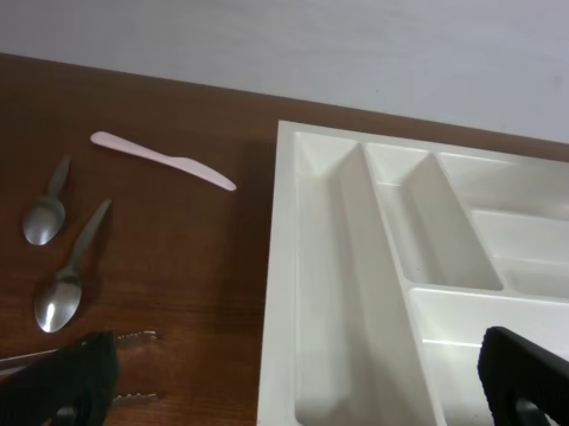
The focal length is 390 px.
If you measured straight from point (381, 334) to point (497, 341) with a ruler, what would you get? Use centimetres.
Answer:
Approx. 18.9 centimetres.
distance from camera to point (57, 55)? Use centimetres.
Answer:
Approx. 56.7 centimetres.
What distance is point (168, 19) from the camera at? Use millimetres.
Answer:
Approx. 538 millimetres.
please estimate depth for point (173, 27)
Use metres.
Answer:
Approx. 0.544 metres.
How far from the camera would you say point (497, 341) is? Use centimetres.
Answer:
Approx. 8.6 centimetres.
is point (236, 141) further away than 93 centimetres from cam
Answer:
No.
